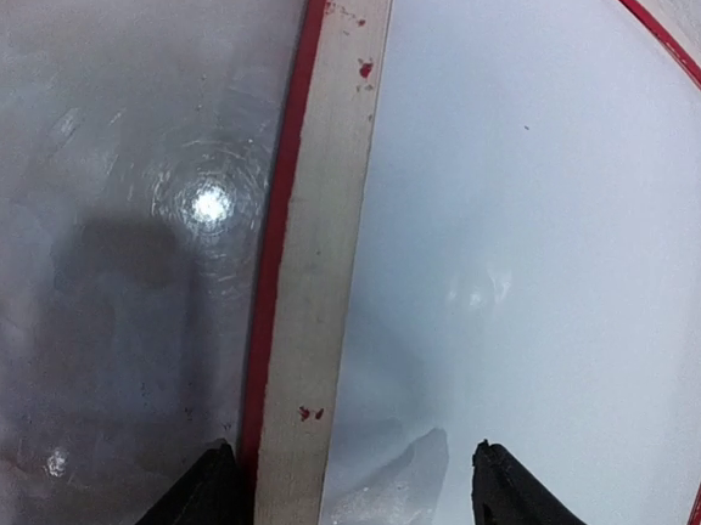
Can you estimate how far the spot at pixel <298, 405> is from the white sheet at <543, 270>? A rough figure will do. 4 inches
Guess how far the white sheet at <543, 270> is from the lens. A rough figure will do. 5 inches
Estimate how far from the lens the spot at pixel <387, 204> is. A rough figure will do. 4 inches
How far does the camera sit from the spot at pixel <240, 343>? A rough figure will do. 4 inches
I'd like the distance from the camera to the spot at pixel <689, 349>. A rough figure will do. 8 inches
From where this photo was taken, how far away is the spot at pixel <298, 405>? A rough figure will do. 4 inches
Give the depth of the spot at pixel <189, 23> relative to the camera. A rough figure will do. 4 inches
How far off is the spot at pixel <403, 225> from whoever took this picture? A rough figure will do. 5 inches
